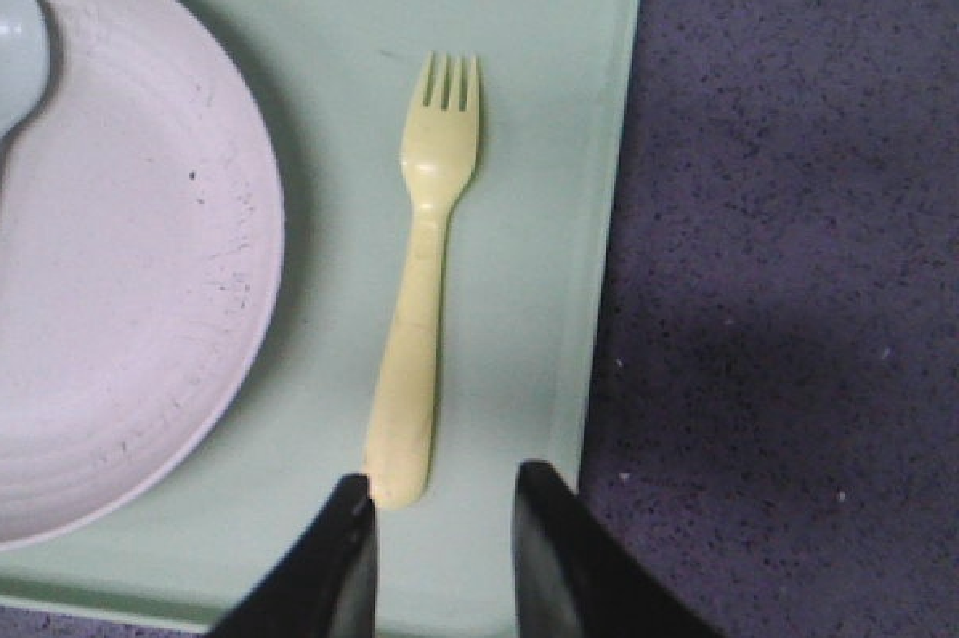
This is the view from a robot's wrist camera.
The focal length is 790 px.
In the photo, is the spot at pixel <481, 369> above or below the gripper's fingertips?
In the photo, the spot at pixel <481, 369> is above the gripper's fingertips.

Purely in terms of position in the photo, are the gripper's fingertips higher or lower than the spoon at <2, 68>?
The gripper's fingertips are lower in the photo.

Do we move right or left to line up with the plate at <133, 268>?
The plate at <133, 268>? left.

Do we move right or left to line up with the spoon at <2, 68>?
The spoon at <2, 68>? left.

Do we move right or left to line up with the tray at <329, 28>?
The tray at <329, 28>? left.

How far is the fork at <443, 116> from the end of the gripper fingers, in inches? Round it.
7 in.

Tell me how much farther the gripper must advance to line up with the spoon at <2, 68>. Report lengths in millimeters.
180 mm forward.

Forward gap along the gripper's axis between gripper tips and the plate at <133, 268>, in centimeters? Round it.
Something like 16 cm.

